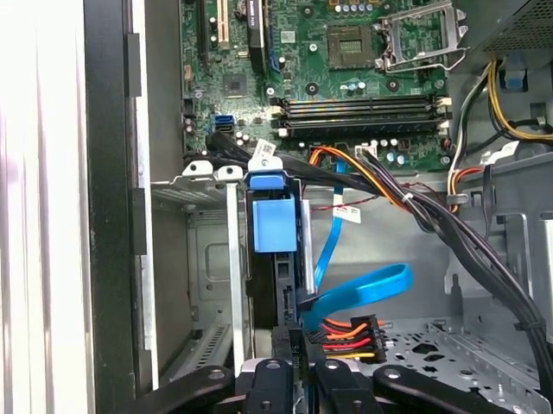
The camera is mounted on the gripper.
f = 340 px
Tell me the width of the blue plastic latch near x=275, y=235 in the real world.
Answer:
22 mm
